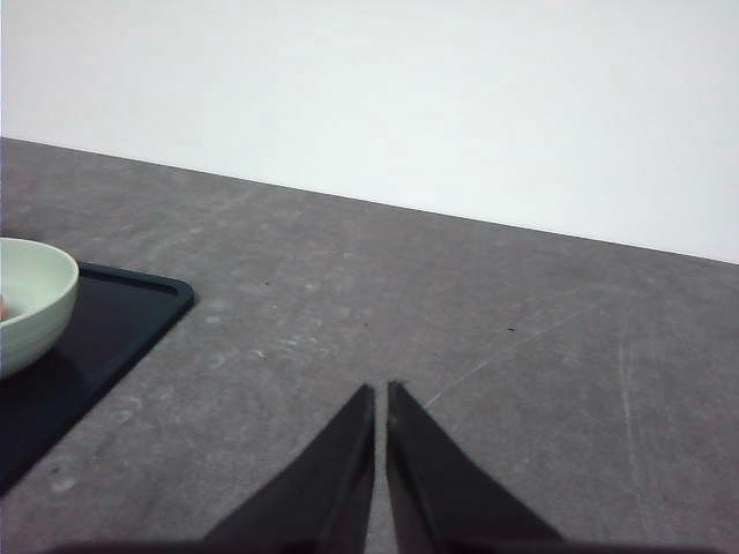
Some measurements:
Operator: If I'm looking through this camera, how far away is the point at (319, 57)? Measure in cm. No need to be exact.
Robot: 68 centimeters.
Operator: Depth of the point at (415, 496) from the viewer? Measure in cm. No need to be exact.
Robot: 8 centimeters.
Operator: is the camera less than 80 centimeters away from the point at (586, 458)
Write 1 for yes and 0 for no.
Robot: 1
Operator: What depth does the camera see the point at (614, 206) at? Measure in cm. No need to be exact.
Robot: 71 centimeters.
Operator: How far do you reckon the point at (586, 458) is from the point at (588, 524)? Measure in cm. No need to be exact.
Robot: 5 centimeters.
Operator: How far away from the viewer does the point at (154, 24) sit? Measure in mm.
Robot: 691 millimeters.
